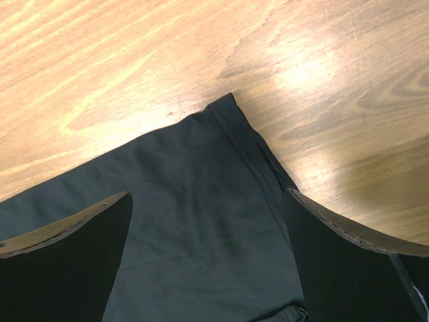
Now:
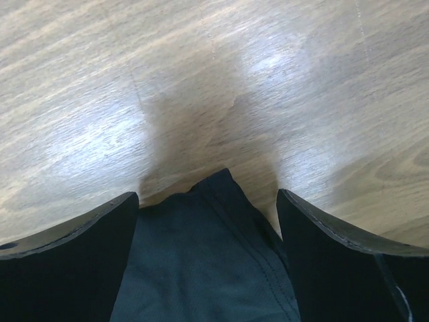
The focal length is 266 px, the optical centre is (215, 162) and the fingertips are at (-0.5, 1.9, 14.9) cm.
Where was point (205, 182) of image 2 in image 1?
[215, 105]
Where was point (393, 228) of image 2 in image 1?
[375, 153]
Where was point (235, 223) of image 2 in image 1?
[239, 143]
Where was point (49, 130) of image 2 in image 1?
[103, 66]
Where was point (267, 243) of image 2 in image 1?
[264, 162]
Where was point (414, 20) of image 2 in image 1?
out of view
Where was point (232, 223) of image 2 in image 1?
[236, 142]
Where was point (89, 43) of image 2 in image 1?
out of view
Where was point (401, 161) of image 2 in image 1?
[379, 91]
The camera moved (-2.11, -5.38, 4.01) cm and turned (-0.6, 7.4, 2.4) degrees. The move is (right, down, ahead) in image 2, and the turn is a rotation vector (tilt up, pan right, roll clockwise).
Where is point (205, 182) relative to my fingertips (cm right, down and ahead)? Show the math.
Same point in image 1: (215, 105)
Lens distortion: small
Corrected for the turn = (215, 105) rotated by (0.6, -7.4, -2.4) degrees = (178, 102)
Parallax in y = 102 − 182 = -80 px
Pixels from centre = 102 − 162 = -60 px
Depth = (focal length × move down − pixels from centre × move ahead) / parallax = (266 × (-5.38) − (-60) × 4.01) / (-80) = (-1431.08 − (-240.6)) / (-80) = -1190.48 / (-80) = 14.9 cm
Right of the camera = (x − centre x) × depth / focal length = (205 − 215) × 14.9 / 266 = -0.6 cm
Down from the camera = (y − centre y) × depth / focal length = (182 − 162) × 14.9 / 266 = 1.1 cm
Offset = (right, down, depth) − fingertips = (-0.6, 1.1, 14.9) − (-0.5, 1.9, 14.9) = (-0.1, -0.8, 0.0) cm
Is that point where the fingertips would close? maybe
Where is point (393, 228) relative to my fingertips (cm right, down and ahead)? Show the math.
Same point in image 1: (375, 153)
Lens distortion: small
Corrected for the turn = (375, 153) rotated by (0.6, -7.4, -2.4) degrees = (331, 145)
Parallax in y = 145 − 228 = -83 px
Pixels from centre = 145 − 162 = -17 px
Depth = (focal length × move down − pixels from centre × move ahead) / parallax = (266 × (-5.38) − (-17) × 4.01) / (-83) = (-1431.08 − (-68.17)) / (-83) = -1362.91 / (-83) = 16.4 cm
Right of the camera = (x − centre x) × depth / focal length = (393 − 215) × 16.4 / 266 = 11.0 cm
Down from the camera = (y − centre y) × depth / focal length = (228 − 162) × 16.4 / 266 = 4.1 cm
Offset = (right, down, depth) − fingertips = (11.0, 4.1, 16.4) − (-0.5, 1.9, 14.9) = (11.5, 2.2, 1.5) cm
Is that point where the fingertips would close? no
